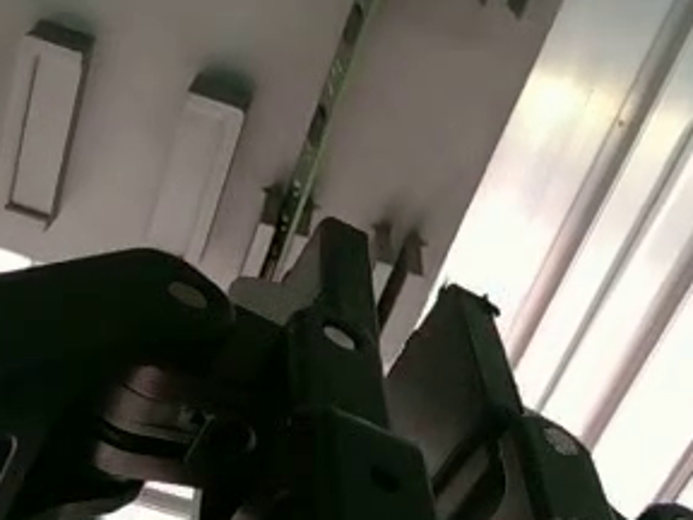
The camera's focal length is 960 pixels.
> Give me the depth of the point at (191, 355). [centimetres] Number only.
10.7
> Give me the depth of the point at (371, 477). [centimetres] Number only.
9.1
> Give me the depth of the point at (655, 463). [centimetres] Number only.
34.5
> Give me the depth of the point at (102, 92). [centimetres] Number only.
28.2
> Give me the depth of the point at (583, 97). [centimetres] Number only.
28.7
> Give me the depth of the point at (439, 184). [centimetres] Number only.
29.4
